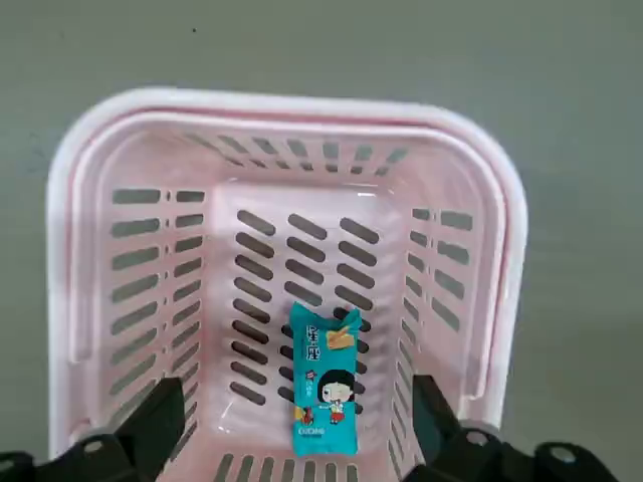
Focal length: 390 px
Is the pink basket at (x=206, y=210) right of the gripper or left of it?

left

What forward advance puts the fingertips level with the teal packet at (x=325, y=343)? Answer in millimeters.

about 125 mm

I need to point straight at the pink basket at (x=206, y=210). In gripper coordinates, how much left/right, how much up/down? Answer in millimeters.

left: 81 mm; up: 62 mm

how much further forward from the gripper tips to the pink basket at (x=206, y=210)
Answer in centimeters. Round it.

about 15 cm

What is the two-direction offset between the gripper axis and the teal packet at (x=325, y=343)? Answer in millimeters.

right: 10 mm; down: 34 mm

